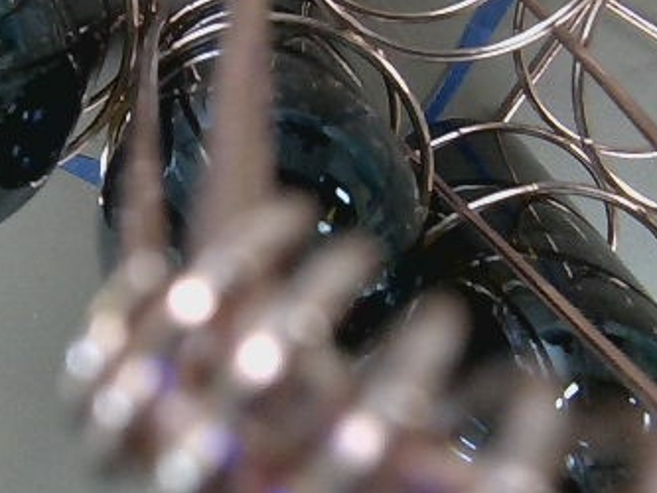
- Quick one: the spot at pixel (389, 210) or the spot at pixel (56, 271), which is farther out from the camera? Return JSON.
- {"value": "spot at pixel (56, 271)"}
- Quick one: the spot at pixel (259, 127) or the spot at pixel (387, 440), which is farther out from the camera? Return JSON.
- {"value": "spot at pixel (259, 127)"}
- Quick one: the spot at pixel (237, 470) or the spot at pixel (28, 70), which is farther out from the camera? Return JSON.
- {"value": "spot at pixel (28, 70)"}
- In this picture, how far from the camera is the spot at pixel (450, 44) (cm)? Return JSON.
- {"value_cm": 34.1}
- Q: distance between the spot at pixel (450, 44) and the spot at pixel (237, 470) (cm)? Return JSON.
- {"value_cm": 25.4}
- For the log: distance between the spot at pixel (28, 70) and the spot at pixel (387, 440) (cm)? Return JSON.
- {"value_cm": 9.8}
